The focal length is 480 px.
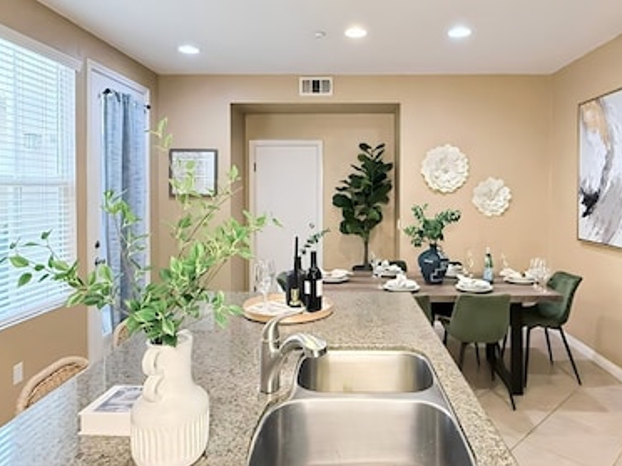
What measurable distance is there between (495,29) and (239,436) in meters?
3.27

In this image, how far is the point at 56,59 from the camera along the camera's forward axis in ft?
10.5

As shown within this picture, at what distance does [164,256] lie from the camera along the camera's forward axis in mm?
5057

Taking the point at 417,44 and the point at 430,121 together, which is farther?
the point at 430,121

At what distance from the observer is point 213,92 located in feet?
16.1

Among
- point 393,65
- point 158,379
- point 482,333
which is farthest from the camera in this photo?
point 393,65

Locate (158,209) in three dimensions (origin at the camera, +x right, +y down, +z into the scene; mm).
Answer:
(-1535, -265, 4981)

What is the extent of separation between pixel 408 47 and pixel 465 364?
267cm

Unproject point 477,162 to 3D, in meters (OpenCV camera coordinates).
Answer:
(1.73, -0.74, 4.76)

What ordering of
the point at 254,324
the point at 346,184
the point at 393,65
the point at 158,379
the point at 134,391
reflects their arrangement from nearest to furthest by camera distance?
the point at 158,379 → the point at 134,391 → the point at 254,324 → the point at 393,65 → the point at 346,184

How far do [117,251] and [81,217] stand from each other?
17.5 inches

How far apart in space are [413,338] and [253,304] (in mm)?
762

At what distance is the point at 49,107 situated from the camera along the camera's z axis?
323cm

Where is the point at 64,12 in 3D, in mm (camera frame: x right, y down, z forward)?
(-1636, -1487, 3181)

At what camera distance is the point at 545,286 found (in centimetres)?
358

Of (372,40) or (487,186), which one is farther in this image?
(487,186)

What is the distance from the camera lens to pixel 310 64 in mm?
4402

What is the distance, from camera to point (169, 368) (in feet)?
3.24

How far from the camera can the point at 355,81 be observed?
4793mm

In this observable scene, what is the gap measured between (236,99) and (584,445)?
13.5ft

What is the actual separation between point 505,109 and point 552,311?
2.18m

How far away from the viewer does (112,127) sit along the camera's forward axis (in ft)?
12.9
